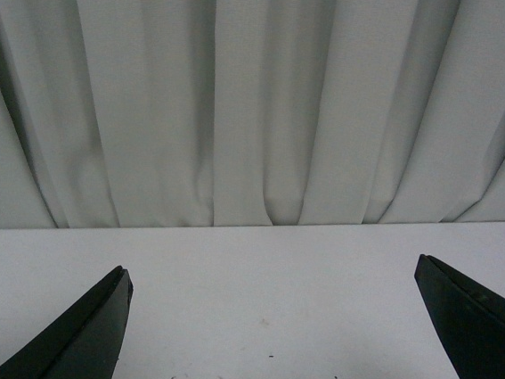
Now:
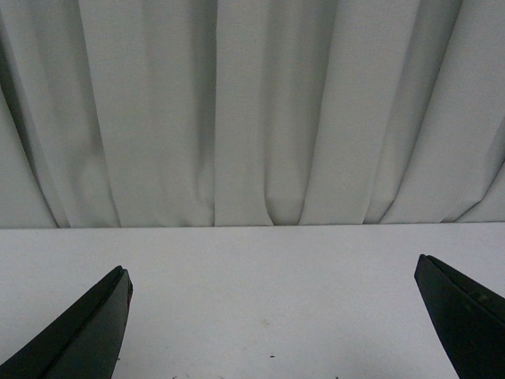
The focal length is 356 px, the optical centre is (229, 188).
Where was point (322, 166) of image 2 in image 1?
[321, 166]
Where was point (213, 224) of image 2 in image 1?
[212, 224]
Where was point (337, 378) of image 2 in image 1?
[336, 378]
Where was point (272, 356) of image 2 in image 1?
[271, 356]
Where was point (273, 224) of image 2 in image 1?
[272, 224]
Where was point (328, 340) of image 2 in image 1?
[327, 339]
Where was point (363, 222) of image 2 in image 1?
[362, 222]
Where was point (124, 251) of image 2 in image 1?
[123, 251]
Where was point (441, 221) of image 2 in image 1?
[440, 221]
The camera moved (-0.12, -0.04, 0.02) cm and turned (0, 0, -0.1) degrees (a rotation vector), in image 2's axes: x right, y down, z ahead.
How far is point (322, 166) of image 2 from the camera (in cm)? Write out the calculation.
Match in image 1: (321, 166)
Lens distortion: small
Corrected for the turn = (321, 166) rotated by (0, 0, 0.1) degrees = (321, 166)
Shift in x = 321 - 322 = -1 px, too small to triangulate
Depth ≈ 46.4 cm
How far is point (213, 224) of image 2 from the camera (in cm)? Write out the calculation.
Match in image 1: (212, 224)
Lens distortion: small
Corrected for the turn = (212, 224) rotated by (0, 0, 0.1) degrees = (212, 224)
Shift in x = 212 - 213 = -1 px, too small to triangulate
Depth ≈ 54.6 cm
